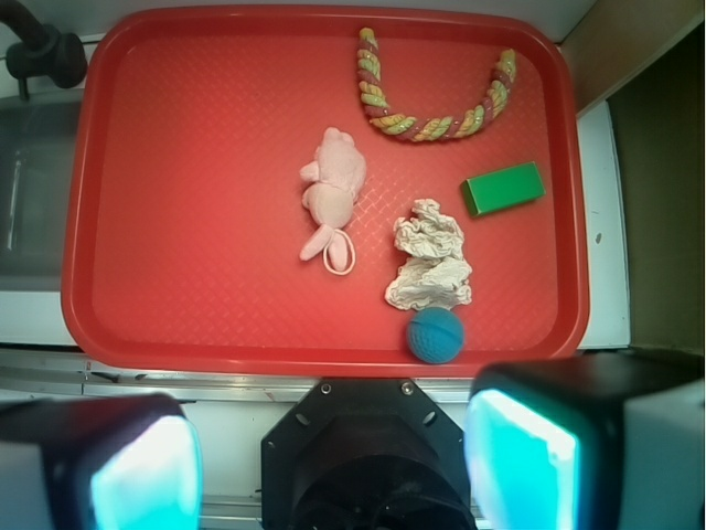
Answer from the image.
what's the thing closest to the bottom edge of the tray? a blue textured ball
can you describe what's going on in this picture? a red tray holds a twisted multicolored rope-like piece, a pink plush toy, a green block, a crumpled off-white piece of material and a blue ball. the left side of the tray is mostly empty, and there's a gray basin with a dark faucet-like fixture beside it. parts of a black gripper with glowing cyan pads show along the bottom.
What's the depth to the spot at pixel <578, 38>? Answer in meters. Reply in plain English. Looks like 0.291 m.
How far is the tray at <199, 166> from where the picture was taken? Answer in meters. Reply in plain English. 0.289 m or so.
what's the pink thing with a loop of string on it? a small plush toy
